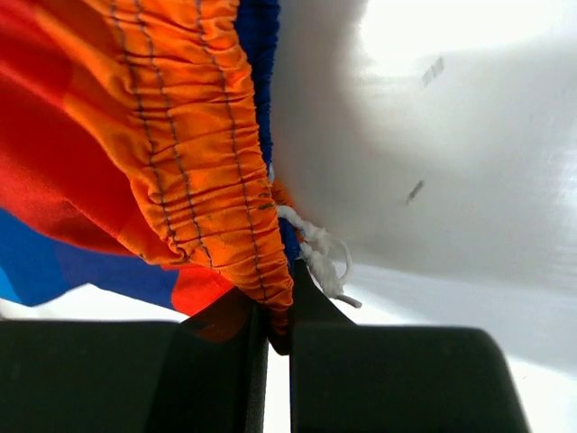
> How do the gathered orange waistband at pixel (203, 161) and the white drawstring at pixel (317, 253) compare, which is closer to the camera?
the gathered orange waistband
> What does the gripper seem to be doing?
Handling a piece of clothing
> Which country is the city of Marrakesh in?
Marrakesh is in Morocco.
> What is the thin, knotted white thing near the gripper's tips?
It is a cord that looks like a drawstring.
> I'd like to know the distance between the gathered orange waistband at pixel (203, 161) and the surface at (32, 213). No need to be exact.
roughly 12 cm
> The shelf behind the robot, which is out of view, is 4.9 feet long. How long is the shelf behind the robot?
The shelf is 4.9 feet long.
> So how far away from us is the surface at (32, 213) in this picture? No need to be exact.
The depth is 16 cm.
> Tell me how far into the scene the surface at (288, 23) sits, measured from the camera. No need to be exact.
Maybe 10 cm.
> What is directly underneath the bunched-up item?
A white surface
